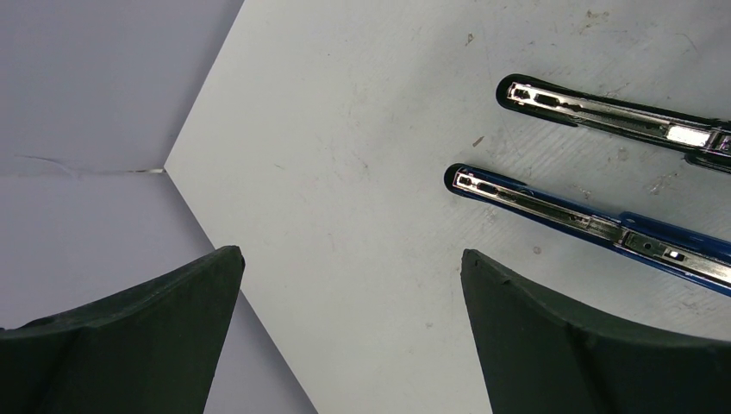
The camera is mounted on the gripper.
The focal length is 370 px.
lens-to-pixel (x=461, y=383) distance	0.382 m
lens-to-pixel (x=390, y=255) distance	0.411 m
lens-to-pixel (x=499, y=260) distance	0.346 m
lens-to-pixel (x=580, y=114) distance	0.274 m
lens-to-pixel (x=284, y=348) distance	0.525 m
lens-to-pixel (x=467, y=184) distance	0.327 m
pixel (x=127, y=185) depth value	0.579 m
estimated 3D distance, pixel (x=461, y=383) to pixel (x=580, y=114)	0.278 m
